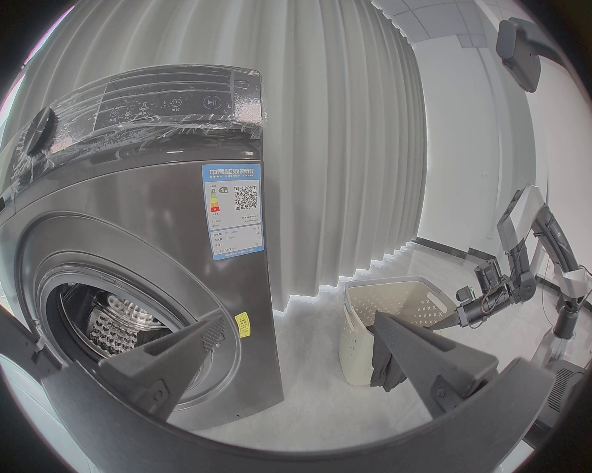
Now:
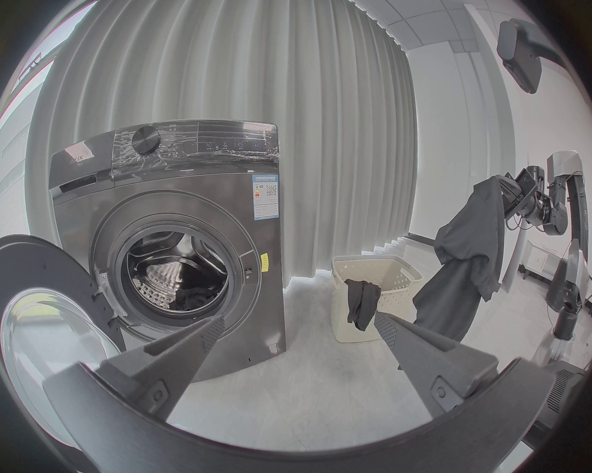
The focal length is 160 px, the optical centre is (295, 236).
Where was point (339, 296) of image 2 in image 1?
[357, 340]
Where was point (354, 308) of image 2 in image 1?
[382, 369]
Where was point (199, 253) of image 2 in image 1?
hidden
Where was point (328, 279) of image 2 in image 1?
[333, 296]
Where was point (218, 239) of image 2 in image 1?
[153, 295]
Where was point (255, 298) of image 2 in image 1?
[235, 366]
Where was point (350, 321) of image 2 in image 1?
[375, 383]
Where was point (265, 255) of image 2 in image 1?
[242, 315]
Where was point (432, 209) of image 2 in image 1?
[442, 211]
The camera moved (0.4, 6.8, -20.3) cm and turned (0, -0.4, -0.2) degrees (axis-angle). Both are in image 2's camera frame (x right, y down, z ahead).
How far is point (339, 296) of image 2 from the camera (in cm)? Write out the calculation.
In image 1: (357, 340)
Lens distortion: too large to triangulate
Depth ≈ 60.3 cm
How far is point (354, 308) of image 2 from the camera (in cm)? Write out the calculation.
In image 1: (382, 369)
Lens distortion: too large to triangulate
Depth ≈ 47.1 cm
